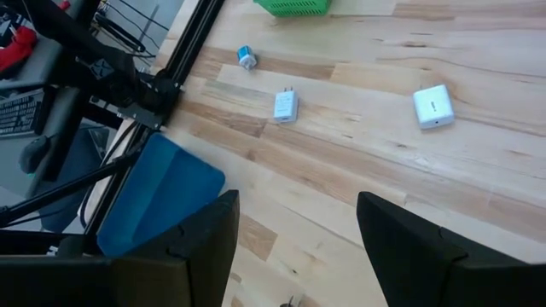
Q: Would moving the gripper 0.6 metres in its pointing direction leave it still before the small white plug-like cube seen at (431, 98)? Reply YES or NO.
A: NO
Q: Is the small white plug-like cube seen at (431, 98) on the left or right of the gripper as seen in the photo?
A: right
